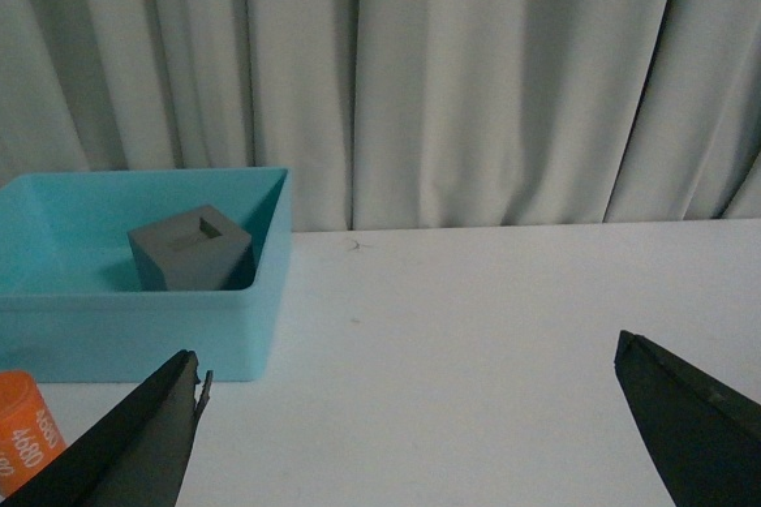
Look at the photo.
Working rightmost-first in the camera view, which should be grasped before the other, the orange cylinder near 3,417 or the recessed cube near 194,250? the recessed cube
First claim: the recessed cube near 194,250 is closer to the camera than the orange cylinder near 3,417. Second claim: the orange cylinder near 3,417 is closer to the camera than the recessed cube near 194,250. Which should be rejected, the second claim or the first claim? the first claim
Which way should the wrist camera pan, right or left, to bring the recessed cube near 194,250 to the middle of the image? left
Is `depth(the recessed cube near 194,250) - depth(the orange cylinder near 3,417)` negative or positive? positive
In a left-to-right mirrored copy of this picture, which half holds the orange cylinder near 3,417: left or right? right
